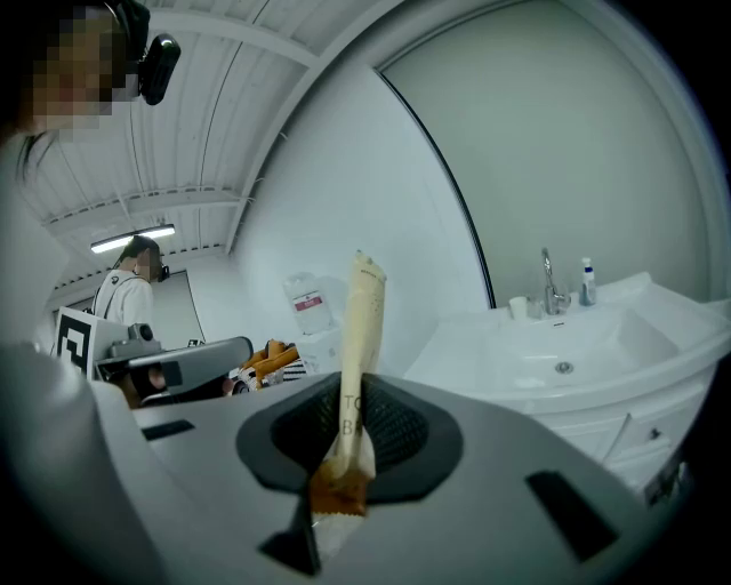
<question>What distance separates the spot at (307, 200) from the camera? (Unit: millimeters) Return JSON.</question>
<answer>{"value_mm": 1238}</answer>
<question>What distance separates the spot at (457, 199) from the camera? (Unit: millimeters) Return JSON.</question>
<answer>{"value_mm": 697}</answer>
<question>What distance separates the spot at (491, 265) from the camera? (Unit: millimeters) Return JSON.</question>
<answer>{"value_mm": 735}</answer>
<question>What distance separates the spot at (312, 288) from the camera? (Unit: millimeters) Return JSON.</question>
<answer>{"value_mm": 1198}</answer>
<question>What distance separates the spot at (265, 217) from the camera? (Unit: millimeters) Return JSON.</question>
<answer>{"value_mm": 1736}</answer>
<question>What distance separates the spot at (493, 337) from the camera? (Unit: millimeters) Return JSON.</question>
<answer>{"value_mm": 479}</answer>
